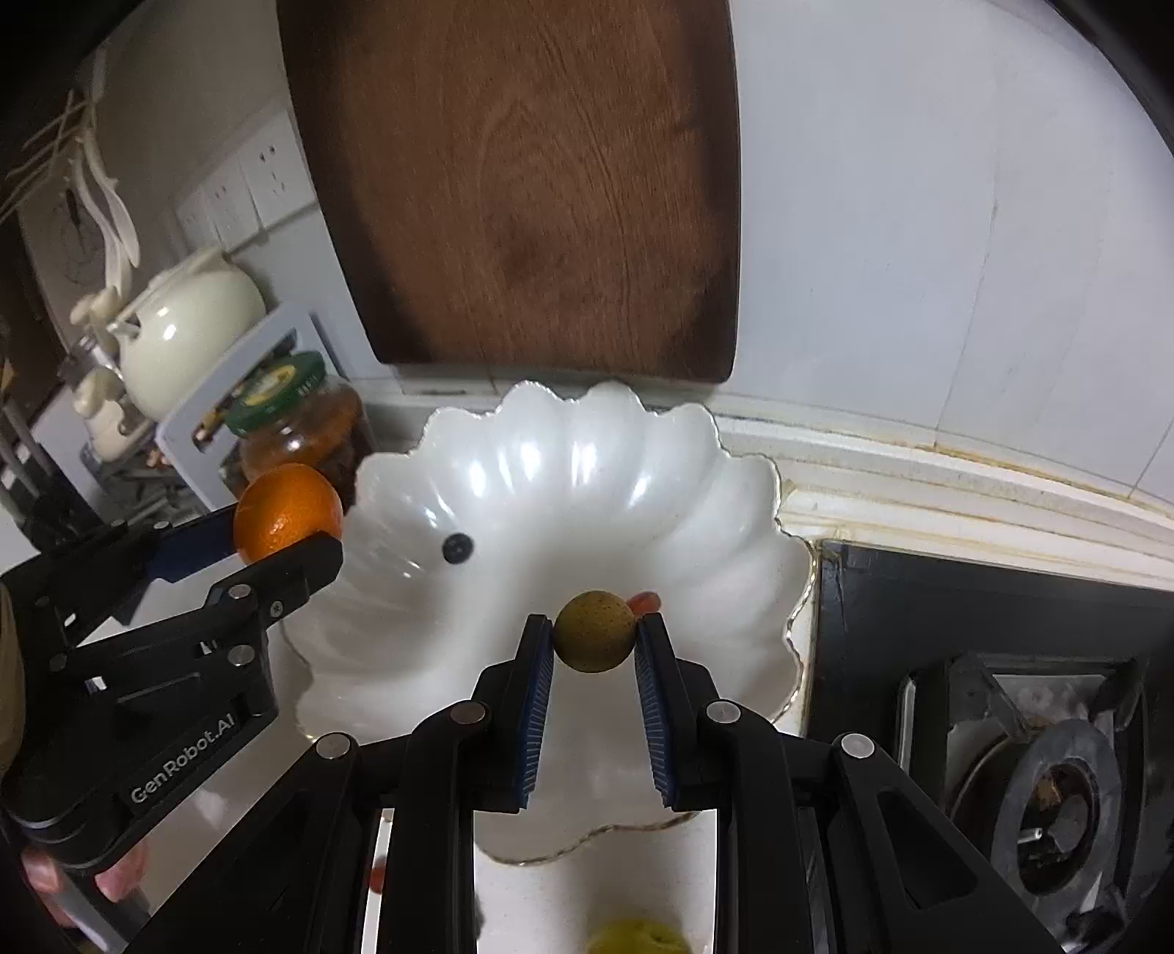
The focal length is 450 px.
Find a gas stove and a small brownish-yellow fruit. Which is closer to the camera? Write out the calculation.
Gas stove: pixel (960, 667), depth ≈ 14.9 cm
Small brownish-yellow fruit: pixel (596, 624), depth ≈ 11.2 cm
Compare the depths: 11.2 < 14.9
Closer: small brownish-yellow fruit
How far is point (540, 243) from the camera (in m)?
0.21
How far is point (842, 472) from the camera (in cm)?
28.5
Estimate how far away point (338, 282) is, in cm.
30.4
